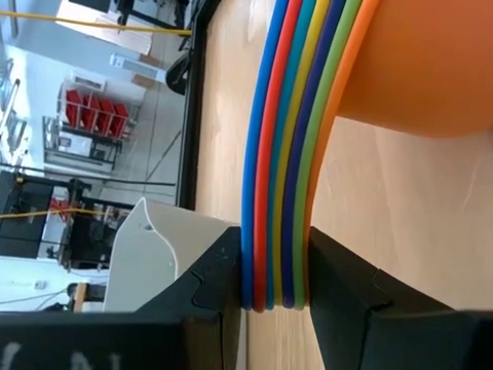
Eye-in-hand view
> whats the distance gripper tips -> the stacked handles near (277, 278)
Use meters. Format: JSON
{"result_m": 0.022}
